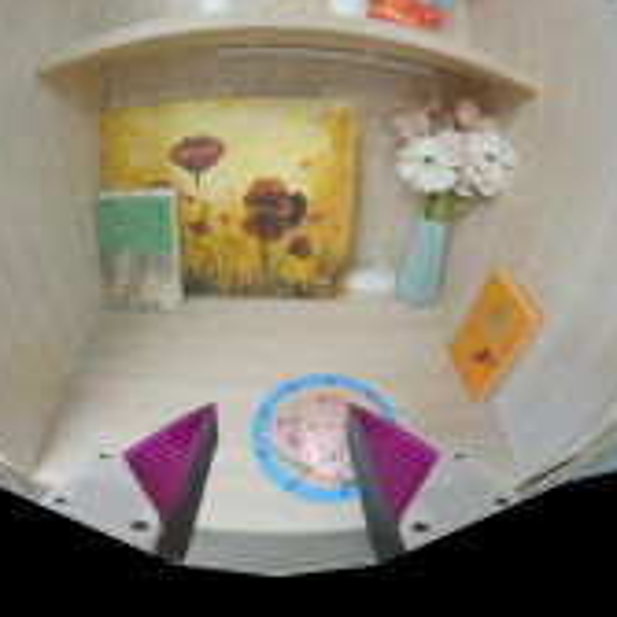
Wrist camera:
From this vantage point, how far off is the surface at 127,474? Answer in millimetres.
~82 mm
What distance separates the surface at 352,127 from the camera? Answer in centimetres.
~51.1 cm
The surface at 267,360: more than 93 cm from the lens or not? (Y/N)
N
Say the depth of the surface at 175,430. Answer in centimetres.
~12.0 cm
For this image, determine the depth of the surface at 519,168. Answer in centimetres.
~39.6 cm
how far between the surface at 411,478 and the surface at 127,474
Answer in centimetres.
~9.3 cm
